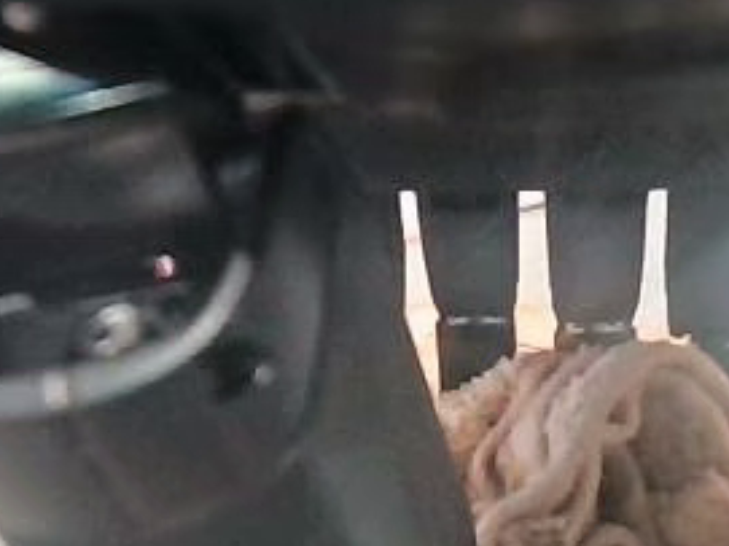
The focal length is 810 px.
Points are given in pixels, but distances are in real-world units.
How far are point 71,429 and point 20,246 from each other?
15 millimetres

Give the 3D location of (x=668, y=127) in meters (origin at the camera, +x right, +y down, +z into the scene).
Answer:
(0.023, -0.011, 0.060)

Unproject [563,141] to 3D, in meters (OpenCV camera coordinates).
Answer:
(0.016, -0.010, 0.064)

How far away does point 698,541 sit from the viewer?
82 millimetres

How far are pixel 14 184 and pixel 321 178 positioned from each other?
2.0cm

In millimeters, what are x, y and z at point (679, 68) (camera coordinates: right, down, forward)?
(21, -13, 53)

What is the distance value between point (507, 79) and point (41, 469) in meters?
0.041

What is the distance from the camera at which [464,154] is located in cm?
6.6

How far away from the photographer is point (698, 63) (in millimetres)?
52

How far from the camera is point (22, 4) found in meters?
0.056

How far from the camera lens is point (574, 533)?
0.084m

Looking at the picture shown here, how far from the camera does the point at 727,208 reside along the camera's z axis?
0.306 feet

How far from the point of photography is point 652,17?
0.163ft

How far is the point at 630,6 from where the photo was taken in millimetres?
49

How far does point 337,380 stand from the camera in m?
0.061

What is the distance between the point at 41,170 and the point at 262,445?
0.023 metres

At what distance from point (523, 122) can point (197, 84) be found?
22 millimetres
